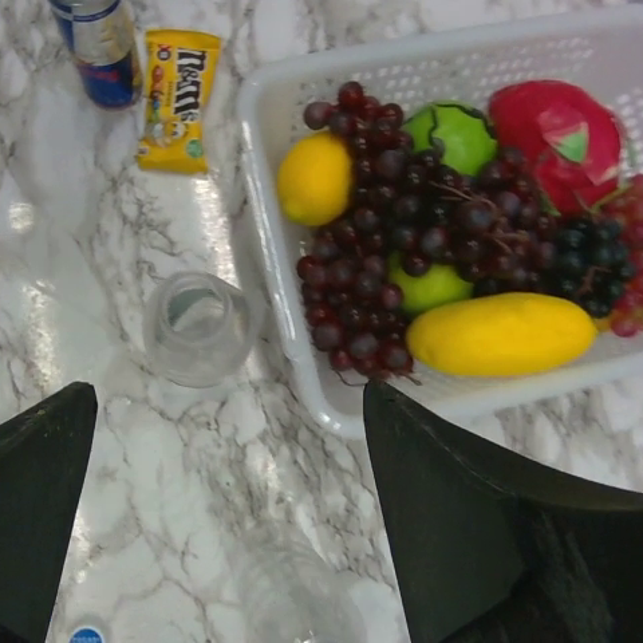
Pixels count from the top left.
Question: With the photo rotated by two full turns, is the bottle located at [294, 599] to the right or left of the yellow candy pack?
Answer: right

Question: Which side of the bottle located at [294, 599], right or left from the camera's view, is nearer to the yellow candy pack for a hand to reach in?
Answer: left

Question: Trimming the image from the top edge downward, which of the yellow candy pack or the bottle located at [294, 599] stays visible longer?
Answer: the bottle

